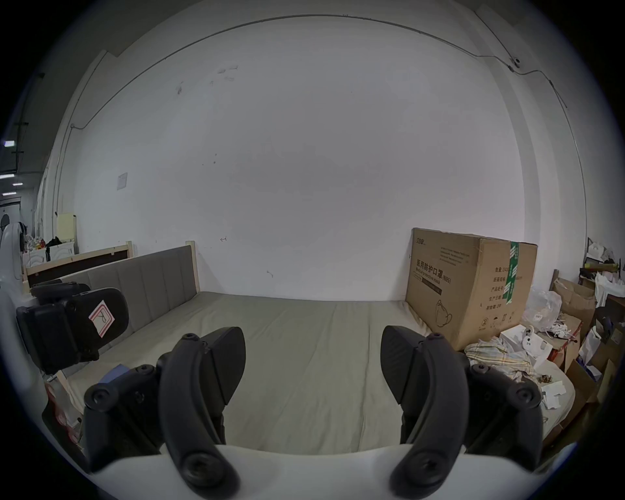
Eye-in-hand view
the spot at pixel (368, 307) camera distance: 1.05 m
range the spot at pixel (302, 302) to the large cardboard box at (469, 288): 0.91 m
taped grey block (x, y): No taped grey block visible
